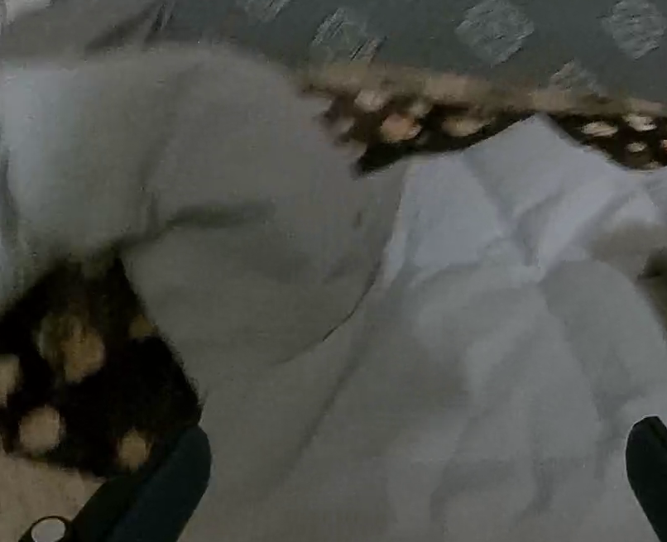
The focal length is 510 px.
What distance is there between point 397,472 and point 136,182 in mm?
227

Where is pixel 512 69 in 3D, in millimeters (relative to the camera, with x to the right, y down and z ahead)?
(192, -228, 513)

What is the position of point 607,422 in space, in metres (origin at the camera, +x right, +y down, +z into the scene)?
(0.126, 0.071, 0.205)

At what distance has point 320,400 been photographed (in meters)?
0.240

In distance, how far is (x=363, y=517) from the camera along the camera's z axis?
0.191m

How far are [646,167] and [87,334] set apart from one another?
455 mm

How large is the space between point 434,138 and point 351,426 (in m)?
0.278

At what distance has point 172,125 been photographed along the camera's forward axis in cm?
28.4

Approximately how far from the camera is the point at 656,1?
17.30 inches

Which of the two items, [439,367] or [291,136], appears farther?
[291,136]

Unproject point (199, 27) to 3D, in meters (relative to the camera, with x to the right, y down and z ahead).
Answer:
(-0.177, -0.300, 0.574)

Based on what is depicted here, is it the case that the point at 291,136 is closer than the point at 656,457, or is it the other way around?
the point at 656,457

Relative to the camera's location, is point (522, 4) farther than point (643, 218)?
Yes

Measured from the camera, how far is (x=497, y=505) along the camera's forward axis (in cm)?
18.5

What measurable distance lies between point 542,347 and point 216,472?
17.4 cm

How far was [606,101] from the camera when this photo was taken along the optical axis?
0.472 m

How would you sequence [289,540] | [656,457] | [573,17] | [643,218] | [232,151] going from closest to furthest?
[656,457], [289,540], [232,151], [643,218], [573,17]

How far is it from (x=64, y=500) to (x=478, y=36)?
559mm

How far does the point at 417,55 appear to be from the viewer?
531 millimetres

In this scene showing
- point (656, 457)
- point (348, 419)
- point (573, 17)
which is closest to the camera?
point (656, 457)

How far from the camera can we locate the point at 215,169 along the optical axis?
0.282 metres

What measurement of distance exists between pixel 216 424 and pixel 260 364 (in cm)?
4.0

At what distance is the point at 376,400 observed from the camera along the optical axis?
0.237m
